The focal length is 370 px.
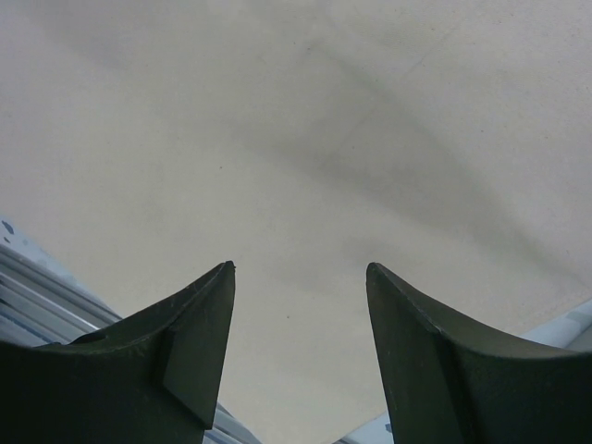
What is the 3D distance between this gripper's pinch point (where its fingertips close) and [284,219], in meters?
0.093

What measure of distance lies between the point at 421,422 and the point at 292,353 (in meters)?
0.211

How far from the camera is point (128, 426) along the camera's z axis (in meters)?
0.065

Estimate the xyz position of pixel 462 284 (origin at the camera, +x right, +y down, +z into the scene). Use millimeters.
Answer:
(94, 34, 214)

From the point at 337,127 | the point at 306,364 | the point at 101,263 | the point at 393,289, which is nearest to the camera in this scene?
the point at 393,289

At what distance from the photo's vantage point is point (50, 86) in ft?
0.854

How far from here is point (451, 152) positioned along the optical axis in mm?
188

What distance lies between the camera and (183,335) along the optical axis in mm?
87

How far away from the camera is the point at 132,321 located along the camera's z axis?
86 mm

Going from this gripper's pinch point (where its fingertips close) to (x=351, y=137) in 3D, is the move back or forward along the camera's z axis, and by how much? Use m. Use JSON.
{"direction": "forward", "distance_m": 0.054}

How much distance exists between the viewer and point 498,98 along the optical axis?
17.2cm

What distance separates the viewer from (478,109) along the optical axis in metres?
0.176

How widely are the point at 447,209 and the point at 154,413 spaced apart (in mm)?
176

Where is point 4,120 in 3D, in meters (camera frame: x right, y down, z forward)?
(-0.241, -0.086, 0.290)

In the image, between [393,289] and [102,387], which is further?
[393,289]

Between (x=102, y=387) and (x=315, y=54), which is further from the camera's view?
(x=315, y=54)

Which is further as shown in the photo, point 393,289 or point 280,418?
point 280,418

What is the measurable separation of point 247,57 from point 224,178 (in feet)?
0.249

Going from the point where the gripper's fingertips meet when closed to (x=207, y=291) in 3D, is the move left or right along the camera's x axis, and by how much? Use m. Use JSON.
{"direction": "left", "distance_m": 0.027}

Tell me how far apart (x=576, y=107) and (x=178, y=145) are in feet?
0.732

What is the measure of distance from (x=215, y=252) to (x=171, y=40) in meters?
0.142

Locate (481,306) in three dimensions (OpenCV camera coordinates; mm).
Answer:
(106, 47, 216)

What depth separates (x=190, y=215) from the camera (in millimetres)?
264

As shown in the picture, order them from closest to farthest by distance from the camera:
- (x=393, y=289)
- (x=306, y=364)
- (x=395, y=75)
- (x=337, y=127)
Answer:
(x=393, y=289) → (x=395, y=75) → (x=337, y=127) → (x=306, y=364)

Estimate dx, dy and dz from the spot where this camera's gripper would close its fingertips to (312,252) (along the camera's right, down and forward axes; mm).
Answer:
(7, -1, 92)

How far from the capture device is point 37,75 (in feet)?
0.854

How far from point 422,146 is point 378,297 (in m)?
0.100
